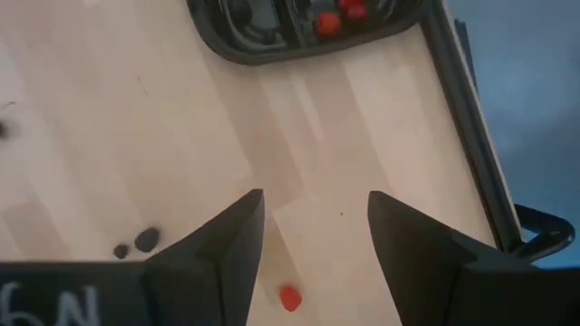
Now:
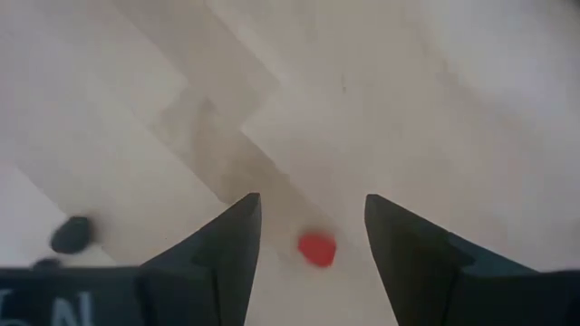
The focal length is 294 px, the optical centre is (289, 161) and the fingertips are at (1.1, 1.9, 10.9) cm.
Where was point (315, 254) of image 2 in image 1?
[288, 301]
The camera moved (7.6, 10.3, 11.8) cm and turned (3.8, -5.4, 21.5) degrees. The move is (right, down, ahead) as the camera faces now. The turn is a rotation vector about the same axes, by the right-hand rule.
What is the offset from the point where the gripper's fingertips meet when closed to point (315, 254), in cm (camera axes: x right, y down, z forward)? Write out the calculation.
Match in image 1: (288, 301)
Lens distortion: small
Without the rotation = (288, 301) rotated by (-3.8, 5.4, -21.5) degrees = (373, 312)
Disparity in x = 373 − 315 = 58 px
Pixels from centre = 373 − 289 = 84 px
Depth = (focal length × move right − pixels from centre × move ahead) / disparity = (294 × 7.6 − 84 × 11.8) / 58 = (2234.4 − 991.2) / 58 = 1243.2 / 58 = 21.4 cm
Right of the camera = (x − centre x) × depth / focal length = (315 − 289) × 21.4 / 294 = 1.9 cm
Down from the camera = (y − centre y) × depth / focal length = (254 − 161) × 21.4 / 294 = 6.8 cm
From the fingertips = (right, down, depth) − fingertips = (1.9, 6.8, 21.4) − (1.1, 1.9, 10.9) = (0.8, 4.9, 10.5) cm
Between the fingers? no
